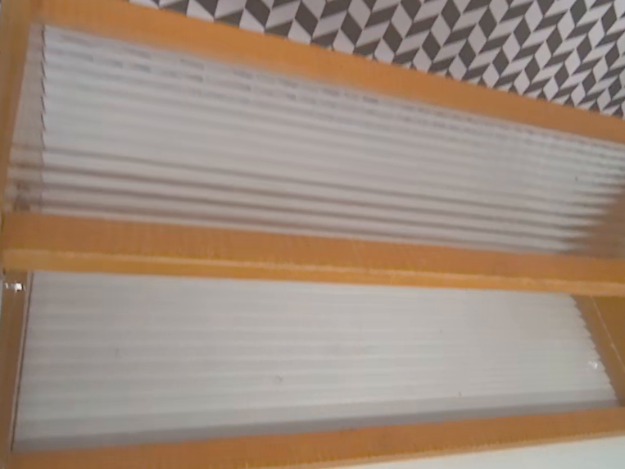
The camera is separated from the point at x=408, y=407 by forty centimetres.
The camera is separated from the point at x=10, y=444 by twenty-eight centimetres.
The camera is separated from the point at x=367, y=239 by twenty-six centimetres.
